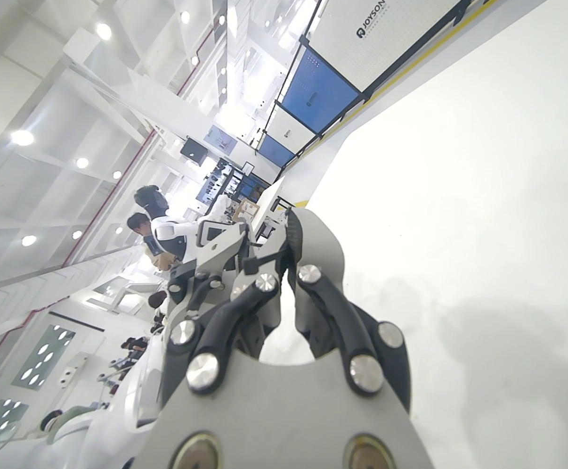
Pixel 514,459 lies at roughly 10cm from the camera.
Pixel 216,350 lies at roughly 7cm from the camera.
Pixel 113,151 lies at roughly 406cm from the camera.
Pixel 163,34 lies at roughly 337cm from the camera.
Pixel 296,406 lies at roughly 6cm from the camera.
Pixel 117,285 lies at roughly 473cm from the camera.
